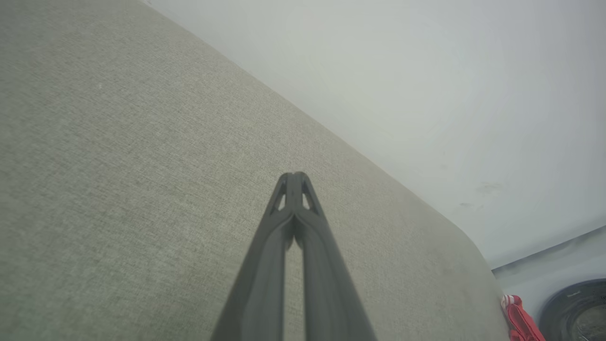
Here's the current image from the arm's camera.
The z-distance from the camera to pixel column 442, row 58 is 545 mm.
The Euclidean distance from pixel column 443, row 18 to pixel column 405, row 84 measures 155 mm.
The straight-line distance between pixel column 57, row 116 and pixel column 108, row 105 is 39 mm.
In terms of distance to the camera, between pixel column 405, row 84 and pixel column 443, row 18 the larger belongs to pixel column 405, row 84.
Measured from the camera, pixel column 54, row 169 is 150 mm away.
